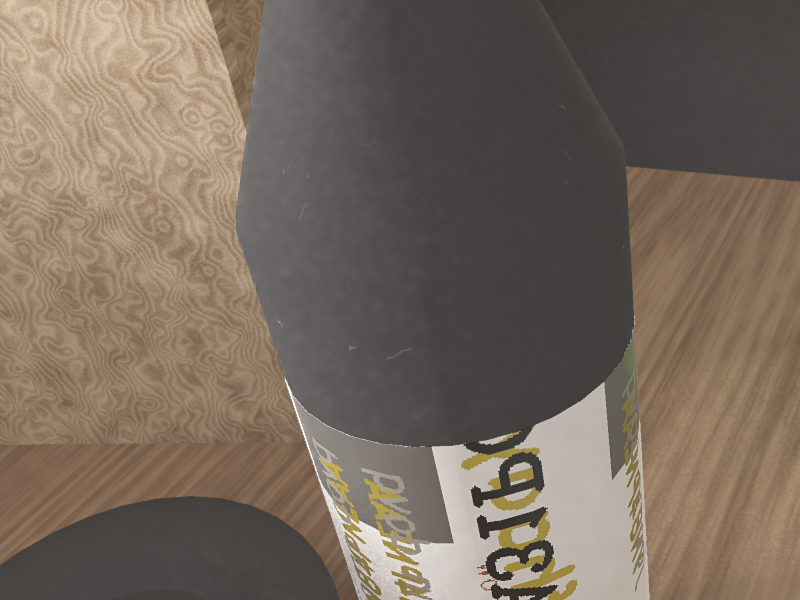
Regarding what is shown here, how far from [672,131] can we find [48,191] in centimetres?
56.8

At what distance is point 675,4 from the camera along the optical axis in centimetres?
69.9

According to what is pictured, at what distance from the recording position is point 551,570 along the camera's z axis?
0.599 ft

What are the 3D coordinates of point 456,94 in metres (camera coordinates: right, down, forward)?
(0.009, -0.032, 0.136)

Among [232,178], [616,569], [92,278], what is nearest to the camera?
[616,569]

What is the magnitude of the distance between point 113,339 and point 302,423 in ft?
0.732

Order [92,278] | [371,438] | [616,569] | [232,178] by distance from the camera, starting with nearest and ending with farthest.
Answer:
[371,438], [616,569], [232,178], [92,278]

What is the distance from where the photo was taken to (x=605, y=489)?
0.593 feet

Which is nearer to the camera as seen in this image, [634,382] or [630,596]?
[634,382]

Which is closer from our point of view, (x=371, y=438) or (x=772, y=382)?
(x=371, y=438)

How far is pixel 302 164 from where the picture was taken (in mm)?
144

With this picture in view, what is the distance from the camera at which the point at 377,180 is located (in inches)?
5.46

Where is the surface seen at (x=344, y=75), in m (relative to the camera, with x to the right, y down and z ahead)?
(-0.009, -0.035, 0.137)

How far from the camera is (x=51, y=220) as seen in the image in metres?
0.351

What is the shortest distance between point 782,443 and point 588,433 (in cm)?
21.0

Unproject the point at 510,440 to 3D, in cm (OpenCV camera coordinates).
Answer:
(2.0, 2.6, 16.1)

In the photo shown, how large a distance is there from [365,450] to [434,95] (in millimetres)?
69

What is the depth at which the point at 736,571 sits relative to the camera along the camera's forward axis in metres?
0.301

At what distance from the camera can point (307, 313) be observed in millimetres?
154

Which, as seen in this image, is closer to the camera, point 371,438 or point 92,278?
point 371,438

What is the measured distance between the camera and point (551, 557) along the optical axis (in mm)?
180

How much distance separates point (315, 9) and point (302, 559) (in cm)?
23.2

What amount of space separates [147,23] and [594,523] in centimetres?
21.7
